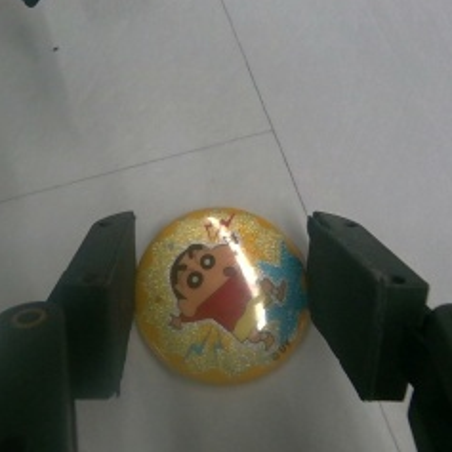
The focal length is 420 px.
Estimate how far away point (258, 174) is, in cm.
11.9
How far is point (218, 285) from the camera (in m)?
0.103
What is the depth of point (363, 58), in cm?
13.0
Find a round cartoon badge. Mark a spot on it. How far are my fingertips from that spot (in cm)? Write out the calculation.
Where the fingertips would meet: at (219, 246), depth ≈ 11.2 cm
Round cartoon badge: at (222, 288), depth ≈ 10.3 cm
Forward = object depth − fingertip depth = 10.3 − 11.2 = -0.9 cm
Right of the fingertips ≈ 0.0 cm
Down from the fingertips ≈ 1.0 cm
Straight-line distance = √(forward² + right² + down²) = √((-0.9)² + 0.0² + 1.0²) = 1.3 cm
